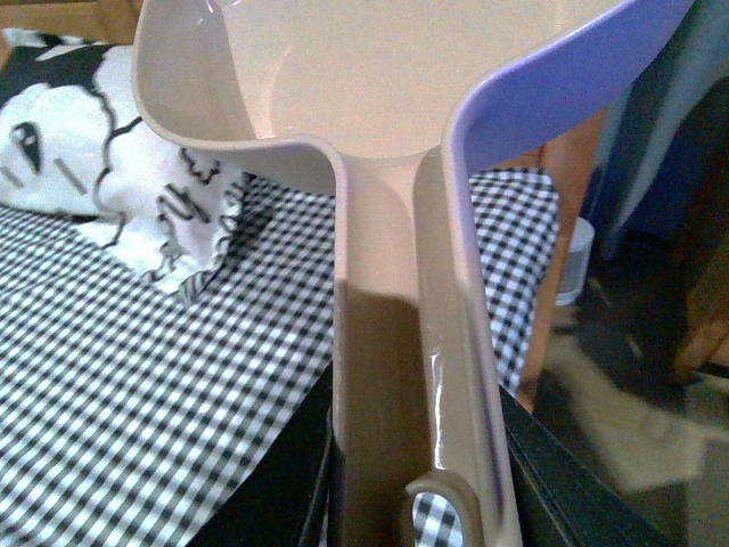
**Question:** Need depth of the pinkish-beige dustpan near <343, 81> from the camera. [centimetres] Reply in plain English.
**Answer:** The camera is separated from the pinkish-beige dustpan near <343, 81> by 20.2 cm.

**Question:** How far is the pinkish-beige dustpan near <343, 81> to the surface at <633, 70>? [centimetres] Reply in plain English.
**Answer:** The distance of the pinkish-beige dustpan near <343, 81> from the surface at <633, 70> is about 12.3 cm.

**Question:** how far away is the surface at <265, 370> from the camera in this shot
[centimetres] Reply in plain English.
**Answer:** Along the camera's viewing axis, the surface at <265, 370> is 43.1 cm out.

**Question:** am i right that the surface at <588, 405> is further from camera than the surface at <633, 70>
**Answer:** Yes

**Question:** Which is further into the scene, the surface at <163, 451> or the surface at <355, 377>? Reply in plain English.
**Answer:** For the surface at <163, 451> versus the surface at <355, 377>, the deeper object is the surface at <163, 451>.

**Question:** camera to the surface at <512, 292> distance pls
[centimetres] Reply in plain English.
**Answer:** From the look of it, the surface at <512, 292> is 44.9 cm from the camera.

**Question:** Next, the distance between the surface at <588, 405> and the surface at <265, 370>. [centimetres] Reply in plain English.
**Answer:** From the surface at <588, 405> to the surface at <265, 370> it is 77.2 cm.

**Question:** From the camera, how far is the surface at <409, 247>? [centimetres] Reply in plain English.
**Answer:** Looking through the camera, the surface at <409, 247> is about 11.0 cm away.

